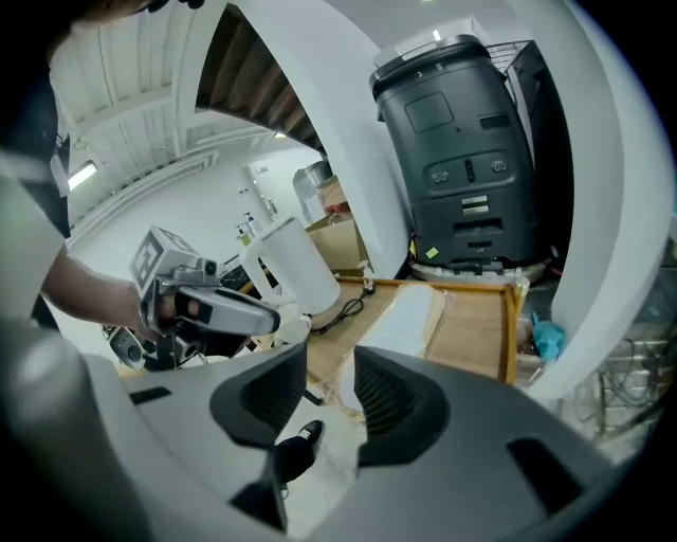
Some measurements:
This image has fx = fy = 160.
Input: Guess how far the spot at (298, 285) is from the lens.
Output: 0.396 meters
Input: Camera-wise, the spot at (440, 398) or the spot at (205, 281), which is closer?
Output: the spot at (440, 398)
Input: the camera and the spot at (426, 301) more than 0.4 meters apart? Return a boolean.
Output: false
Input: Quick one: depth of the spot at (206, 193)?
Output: 2.139 meters
